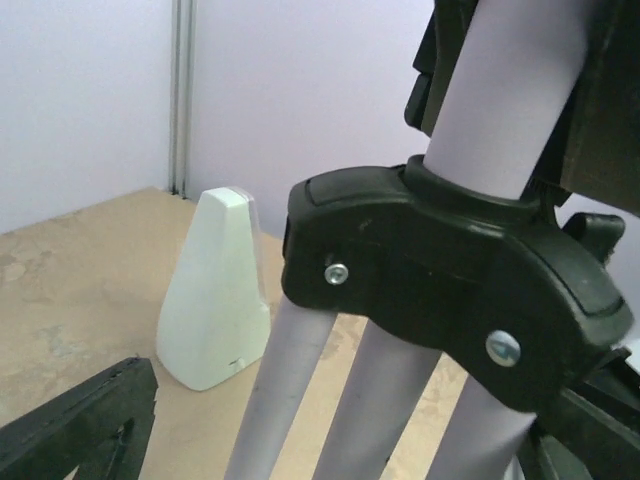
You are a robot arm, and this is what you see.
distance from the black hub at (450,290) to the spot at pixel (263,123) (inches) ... 28.0
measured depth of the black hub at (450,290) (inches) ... 3.0
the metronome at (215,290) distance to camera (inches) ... 14.5
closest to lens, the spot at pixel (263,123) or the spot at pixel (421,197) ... spot at pixel (421,197)
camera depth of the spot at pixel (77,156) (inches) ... 25.0
